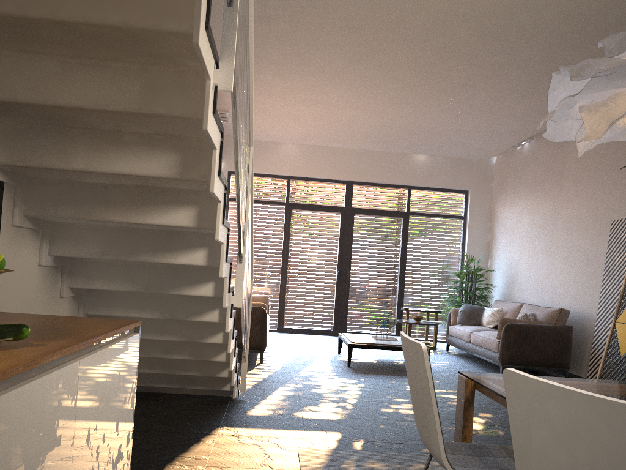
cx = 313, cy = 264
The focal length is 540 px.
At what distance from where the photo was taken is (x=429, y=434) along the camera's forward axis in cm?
196

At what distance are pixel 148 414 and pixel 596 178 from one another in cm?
604

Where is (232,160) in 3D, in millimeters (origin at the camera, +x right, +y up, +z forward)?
(-1471, 1905, 9907)

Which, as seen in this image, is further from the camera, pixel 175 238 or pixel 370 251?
pixel 370 251

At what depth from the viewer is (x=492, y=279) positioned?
32.7 feet

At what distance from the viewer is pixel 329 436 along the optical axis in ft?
12.5

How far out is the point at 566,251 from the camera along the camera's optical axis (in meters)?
7.49

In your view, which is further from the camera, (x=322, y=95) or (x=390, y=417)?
(x=322, y=95)

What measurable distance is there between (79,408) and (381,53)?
16.1ft

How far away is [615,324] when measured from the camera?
5917 millimetres

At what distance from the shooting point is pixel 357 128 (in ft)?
27.5

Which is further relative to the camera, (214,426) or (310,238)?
(310,238)

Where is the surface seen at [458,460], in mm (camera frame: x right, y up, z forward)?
(558, -752, 2082)

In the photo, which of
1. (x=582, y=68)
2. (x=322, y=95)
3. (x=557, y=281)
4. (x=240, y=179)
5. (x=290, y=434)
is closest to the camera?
(x=582, y=68)

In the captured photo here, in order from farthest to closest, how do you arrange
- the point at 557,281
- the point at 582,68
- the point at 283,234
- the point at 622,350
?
the point at 283,234, the point at 557,281, the point at 622,350, the point at 582,68

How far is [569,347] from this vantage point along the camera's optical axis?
6836 mm

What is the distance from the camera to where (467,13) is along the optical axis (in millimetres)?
4594

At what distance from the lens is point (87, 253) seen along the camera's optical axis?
2.71 m

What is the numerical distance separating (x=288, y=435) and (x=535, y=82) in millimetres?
4727

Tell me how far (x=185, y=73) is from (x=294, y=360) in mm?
5424

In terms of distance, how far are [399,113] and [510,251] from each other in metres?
3.41

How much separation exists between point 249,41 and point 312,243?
24.6 feet

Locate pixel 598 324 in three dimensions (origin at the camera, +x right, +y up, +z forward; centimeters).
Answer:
(339, -70, 641)
